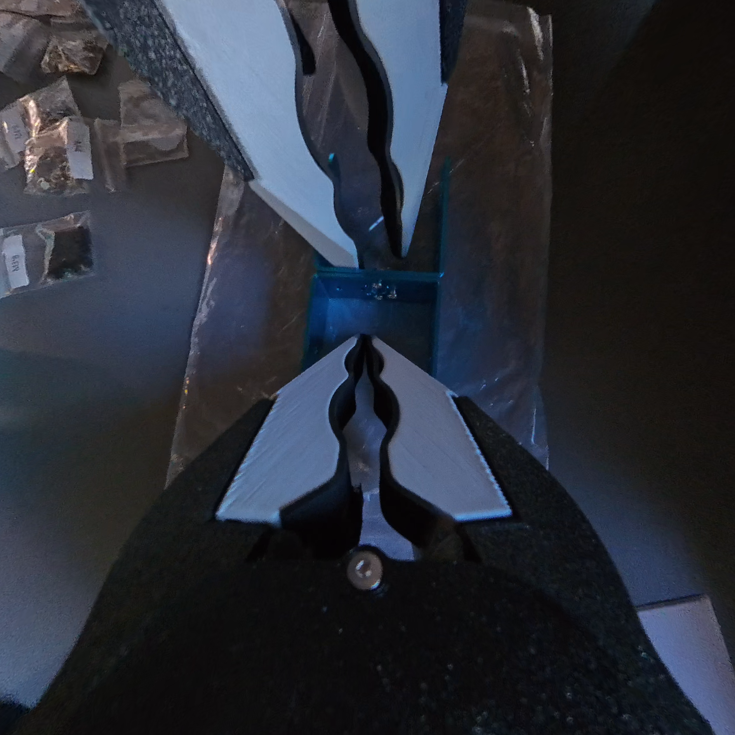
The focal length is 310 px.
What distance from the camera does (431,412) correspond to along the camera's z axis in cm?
9.0

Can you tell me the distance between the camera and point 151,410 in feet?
0.525

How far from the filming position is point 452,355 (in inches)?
6.01

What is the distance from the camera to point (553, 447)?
0.469 feet

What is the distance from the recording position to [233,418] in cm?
15.6

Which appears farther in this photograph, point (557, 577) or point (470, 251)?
point (470, 251)

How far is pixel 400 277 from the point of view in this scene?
0.137 metres

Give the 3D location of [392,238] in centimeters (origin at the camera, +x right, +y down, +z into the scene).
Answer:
(1.1, -5.6, 13.7)

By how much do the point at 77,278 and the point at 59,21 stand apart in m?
0.173

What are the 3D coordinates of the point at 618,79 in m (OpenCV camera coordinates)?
(0.135, -0.154, 0.167)

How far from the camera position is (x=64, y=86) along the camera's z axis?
7.54 inches

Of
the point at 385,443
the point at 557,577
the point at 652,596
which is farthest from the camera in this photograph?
the point at 652,596

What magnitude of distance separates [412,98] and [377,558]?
0.124 meters

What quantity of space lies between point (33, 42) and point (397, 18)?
0.268 meters

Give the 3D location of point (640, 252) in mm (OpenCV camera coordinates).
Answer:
(134, -56, 153)

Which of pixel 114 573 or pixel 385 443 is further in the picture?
pixel 385 443

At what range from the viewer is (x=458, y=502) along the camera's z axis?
0.066 meters

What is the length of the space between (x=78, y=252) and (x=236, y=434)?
177 millimetres

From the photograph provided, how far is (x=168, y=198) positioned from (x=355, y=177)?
106mm

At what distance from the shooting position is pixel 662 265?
151 millimetres

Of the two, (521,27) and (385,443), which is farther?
(521,27)

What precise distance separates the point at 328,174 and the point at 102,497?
0.181 m

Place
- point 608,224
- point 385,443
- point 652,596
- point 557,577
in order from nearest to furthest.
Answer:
point 557,577
point 385,443
point 652,596
point 608,224
